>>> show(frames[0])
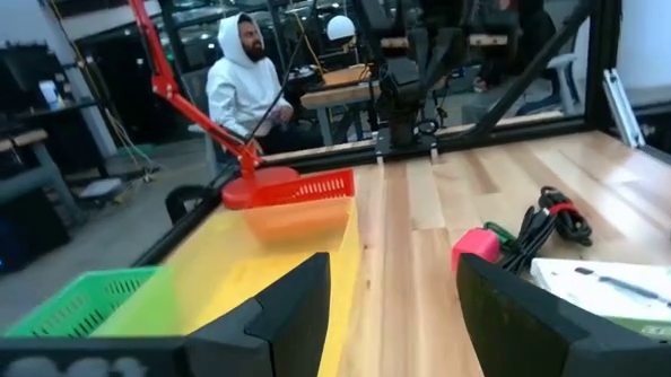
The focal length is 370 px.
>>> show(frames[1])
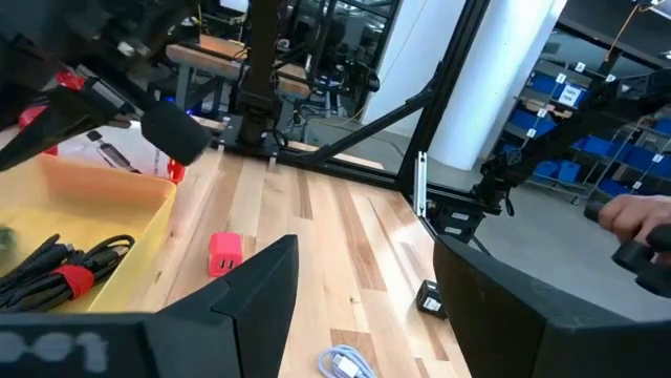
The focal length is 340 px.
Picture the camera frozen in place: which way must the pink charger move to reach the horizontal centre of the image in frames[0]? Left.
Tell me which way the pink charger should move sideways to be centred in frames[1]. Right.
